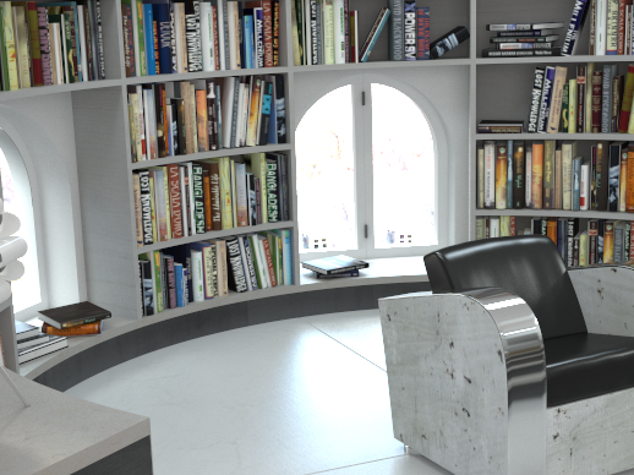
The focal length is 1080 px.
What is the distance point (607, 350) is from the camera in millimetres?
3518

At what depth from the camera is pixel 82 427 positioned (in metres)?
2.28

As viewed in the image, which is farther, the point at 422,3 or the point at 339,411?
the point at 422,3

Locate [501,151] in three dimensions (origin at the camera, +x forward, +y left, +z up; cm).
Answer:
(557, -94, 44)

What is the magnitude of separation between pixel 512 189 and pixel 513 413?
2501 mm

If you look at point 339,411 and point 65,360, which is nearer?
point 339,411

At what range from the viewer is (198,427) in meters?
4.13

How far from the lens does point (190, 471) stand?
3.73 meters

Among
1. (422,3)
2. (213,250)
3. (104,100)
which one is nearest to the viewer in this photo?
(104,100)

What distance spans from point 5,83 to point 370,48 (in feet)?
6.52

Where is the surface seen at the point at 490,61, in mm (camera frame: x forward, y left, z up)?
(5480, -865, 878)

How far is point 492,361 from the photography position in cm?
331

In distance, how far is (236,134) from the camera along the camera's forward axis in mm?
5328

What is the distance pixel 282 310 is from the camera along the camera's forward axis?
5563mm

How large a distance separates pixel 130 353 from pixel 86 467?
2837 mm

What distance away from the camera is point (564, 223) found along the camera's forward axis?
18.4 ft

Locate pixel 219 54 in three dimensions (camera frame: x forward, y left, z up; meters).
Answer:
(5.25, 0.47, 0.88)

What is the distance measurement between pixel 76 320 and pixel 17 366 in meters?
0.57

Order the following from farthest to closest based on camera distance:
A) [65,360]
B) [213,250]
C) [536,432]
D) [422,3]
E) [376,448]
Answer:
[422,3], [213,250], [65,360], [376,448], [536,432]

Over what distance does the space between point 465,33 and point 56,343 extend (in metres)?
2.55

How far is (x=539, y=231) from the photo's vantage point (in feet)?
18.5

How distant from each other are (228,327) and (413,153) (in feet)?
91.5

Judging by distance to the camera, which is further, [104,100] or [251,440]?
[104,100]
